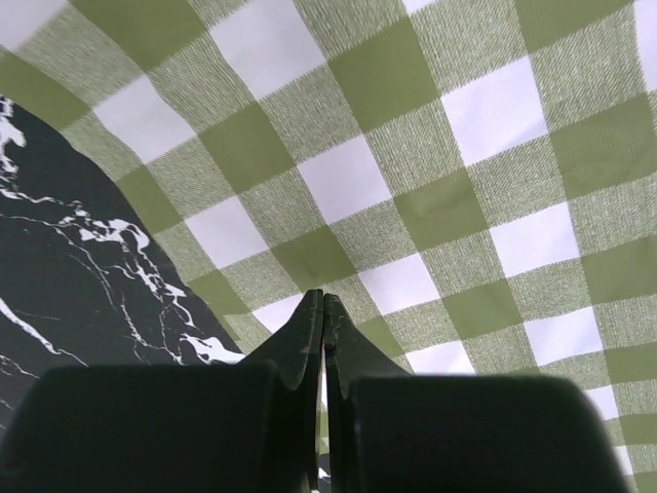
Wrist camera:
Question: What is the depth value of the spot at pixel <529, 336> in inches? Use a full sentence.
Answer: The z-distance from the camera to the spot at pixel <529, 336> is 6.4 inches.

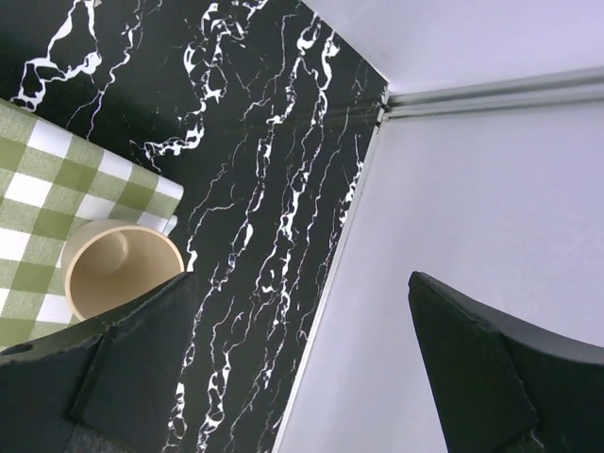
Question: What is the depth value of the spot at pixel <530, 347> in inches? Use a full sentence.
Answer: The z-distance from the camera to the spot at pixel <530, 347> is 2.9 inches.

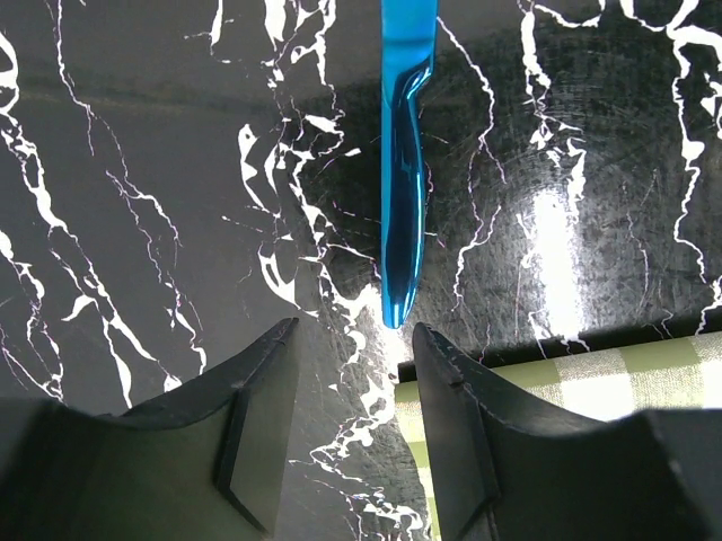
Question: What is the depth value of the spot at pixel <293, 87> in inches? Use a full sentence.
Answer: The z-distance from the camera to the spot at pixel <293, 87> is 6.8 inches.

